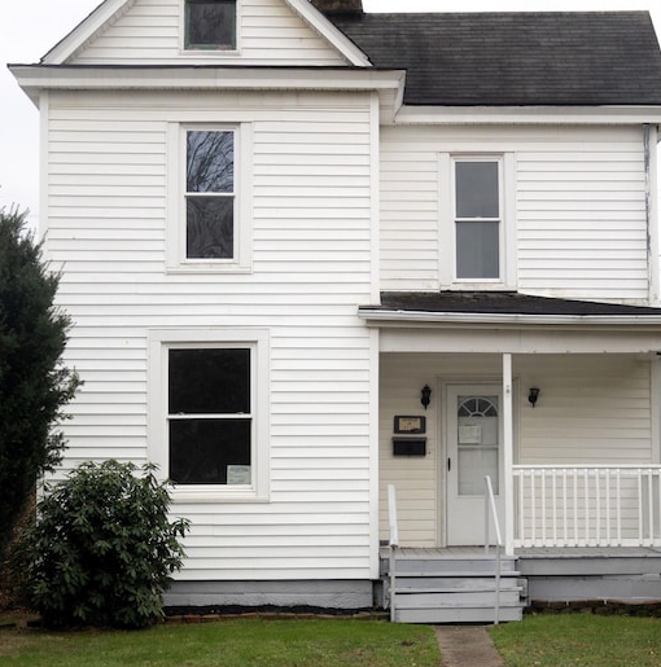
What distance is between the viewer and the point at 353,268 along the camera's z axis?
47.0 ft

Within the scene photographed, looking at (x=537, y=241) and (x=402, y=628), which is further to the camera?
(x=537, y=241)

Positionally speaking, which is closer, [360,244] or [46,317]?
[46,317]

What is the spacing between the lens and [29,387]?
434 inches

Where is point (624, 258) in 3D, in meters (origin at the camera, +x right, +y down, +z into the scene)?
(3.79, -0.97, 15.71)

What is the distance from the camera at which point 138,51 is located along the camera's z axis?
47.4ft

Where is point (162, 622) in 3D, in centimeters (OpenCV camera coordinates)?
(-184, 317, 1344)

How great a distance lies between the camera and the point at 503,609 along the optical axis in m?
13.4

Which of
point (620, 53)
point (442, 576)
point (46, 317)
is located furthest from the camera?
point (620, 53)

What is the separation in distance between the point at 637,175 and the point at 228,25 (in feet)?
18.3

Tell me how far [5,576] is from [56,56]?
20.5ft

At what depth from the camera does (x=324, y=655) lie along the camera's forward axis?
1099cm

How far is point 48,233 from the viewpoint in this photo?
1429 centimetres

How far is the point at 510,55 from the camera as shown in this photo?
16878 mm

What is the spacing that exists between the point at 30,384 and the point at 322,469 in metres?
4.15

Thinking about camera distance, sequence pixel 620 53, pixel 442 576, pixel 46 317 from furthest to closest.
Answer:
pixel 620 53, pixel 442 576, pixel 46 317

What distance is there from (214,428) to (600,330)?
465cm

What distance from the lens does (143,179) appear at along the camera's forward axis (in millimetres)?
14352

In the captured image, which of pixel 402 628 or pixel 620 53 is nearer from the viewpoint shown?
pixel 402 628

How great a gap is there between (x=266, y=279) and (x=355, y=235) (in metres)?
1.17

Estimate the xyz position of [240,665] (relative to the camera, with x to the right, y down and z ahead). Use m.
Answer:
(-0.78, 2.86, 10.56)

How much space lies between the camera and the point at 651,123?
15732 mm

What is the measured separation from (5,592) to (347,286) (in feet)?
19.0
